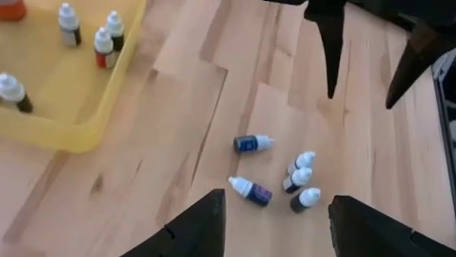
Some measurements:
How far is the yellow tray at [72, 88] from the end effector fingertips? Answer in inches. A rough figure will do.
12 inches
